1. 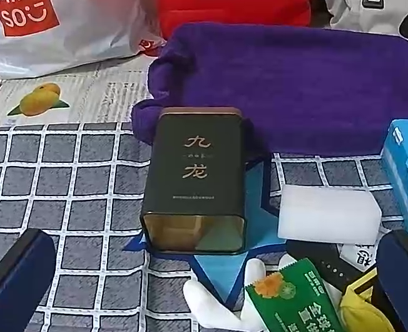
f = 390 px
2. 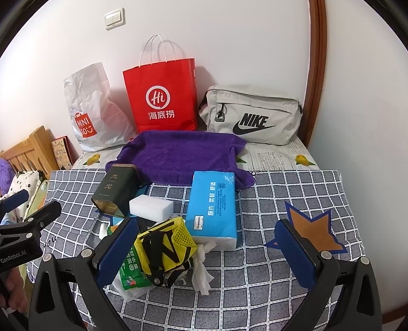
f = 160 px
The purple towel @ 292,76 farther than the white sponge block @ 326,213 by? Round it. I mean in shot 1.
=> roughly 0.19m
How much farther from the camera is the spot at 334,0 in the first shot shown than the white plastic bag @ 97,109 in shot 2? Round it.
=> 0.10m
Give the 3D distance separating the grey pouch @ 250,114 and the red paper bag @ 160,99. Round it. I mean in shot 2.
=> roughly 0.30m
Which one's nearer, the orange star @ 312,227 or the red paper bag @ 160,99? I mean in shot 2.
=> the orange star
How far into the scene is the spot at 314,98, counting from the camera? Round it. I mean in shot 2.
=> roughly 0.55m
